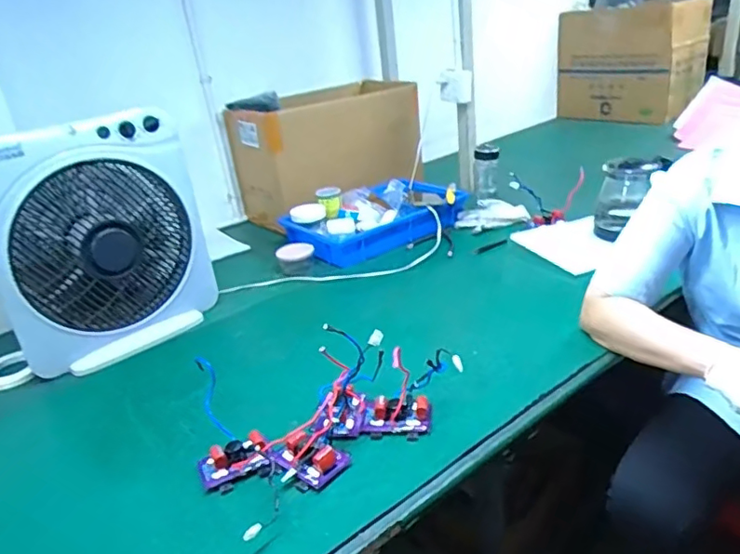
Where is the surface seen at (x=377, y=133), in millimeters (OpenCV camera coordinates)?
(23, -428, 1692)

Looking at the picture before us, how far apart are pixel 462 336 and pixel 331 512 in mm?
449

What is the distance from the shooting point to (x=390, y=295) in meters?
1.258

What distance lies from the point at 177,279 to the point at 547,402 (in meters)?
0.795

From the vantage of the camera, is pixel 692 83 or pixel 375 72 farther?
pixel 692 83

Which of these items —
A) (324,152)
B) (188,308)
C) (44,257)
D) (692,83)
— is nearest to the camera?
(44,257)

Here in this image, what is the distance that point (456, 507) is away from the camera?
4.111 ft

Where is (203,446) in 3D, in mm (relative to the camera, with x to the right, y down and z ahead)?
(-237, 242, 811)

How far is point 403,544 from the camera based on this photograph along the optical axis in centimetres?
122.4

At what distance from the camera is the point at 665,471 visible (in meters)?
0.913

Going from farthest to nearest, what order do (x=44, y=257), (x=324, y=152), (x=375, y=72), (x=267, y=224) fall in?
1. (x=375, y=72)
2. (x=267, y=224)
3. (x=324, y=152)
4. (x=44, y=257)

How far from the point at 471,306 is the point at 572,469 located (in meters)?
0.459

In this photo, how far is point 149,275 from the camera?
45.64 inches

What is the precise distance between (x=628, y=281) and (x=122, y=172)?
920 millimetres

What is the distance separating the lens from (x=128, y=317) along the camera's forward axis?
1171mm

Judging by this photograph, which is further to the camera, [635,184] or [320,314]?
[635,184]

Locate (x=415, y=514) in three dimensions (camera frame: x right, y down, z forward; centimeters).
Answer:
(5.5, 28.4, 68.1)

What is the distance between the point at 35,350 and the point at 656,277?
1.126 m

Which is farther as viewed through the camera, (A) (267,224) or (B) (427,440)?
(A) (267,224)

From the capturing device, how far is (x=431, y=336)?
1.038m

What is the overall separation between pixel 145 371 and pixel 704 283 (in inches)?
38.85

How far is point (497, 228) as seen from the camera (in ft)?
5.040

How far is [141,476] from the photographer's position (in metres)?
0.778
